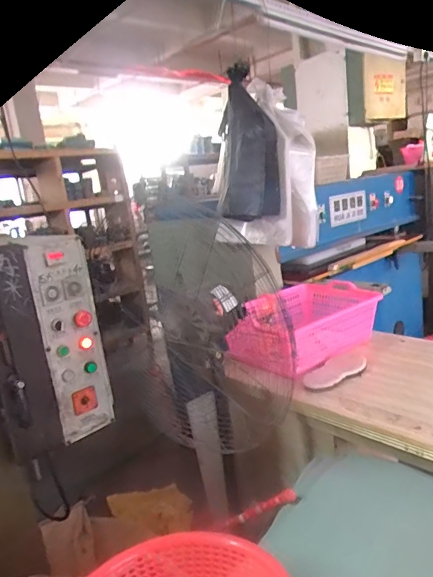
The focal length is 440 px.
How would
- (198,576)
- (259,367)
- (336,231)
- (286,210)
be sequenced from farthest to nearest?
(336,231), (286,210), (259,367), (198,576)

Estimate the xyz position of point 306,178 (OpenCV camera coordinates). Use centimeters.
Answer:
(33.9, -41.4, 165.9)

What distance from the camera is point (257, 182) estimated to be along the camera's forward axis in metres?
1.64

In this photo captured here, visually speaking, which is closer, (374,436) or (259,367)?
(374,436)

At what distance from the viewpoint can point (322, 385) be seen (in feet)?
4.29

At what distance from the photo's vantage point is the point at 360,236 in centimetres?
261.2

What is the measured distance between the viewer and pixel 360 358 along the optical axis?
4.764ft

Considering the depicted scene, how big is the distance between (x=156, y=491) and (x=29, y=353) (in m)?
1.34

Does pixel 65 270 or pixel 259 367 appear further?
pixel 259 367

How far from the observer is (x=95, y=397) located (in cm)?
113.4

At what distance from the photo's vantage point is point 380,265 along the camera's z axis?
258.9 centimetres

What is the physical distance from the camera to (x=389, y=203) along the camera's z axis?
2.73 metres

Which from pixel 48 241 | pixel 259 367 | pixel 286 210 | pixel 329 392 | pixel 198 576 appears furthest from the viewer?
pixel 286 210

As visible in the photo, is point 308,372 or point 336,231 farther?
point 336,231

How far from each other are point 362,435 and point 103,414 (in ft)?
2.20

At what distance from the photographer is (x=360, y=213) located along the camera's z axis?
254.2 centimetres

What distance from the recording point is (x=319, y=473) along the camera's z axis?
97.6 cm

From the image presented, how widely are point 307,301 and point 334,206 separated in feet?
2.27

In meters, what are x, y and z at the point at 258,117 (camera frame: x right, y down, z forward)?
(0.152, -0.621, 1.604)

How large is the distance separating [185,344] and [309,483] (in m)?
0.42

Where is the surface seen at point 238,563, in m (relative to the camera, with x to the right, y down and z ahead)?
(0.036, 0.453, 0.730)

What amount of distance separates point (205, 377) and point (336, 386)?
41.2 cm

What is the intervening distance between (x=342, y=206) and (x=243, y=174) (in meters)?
0.96
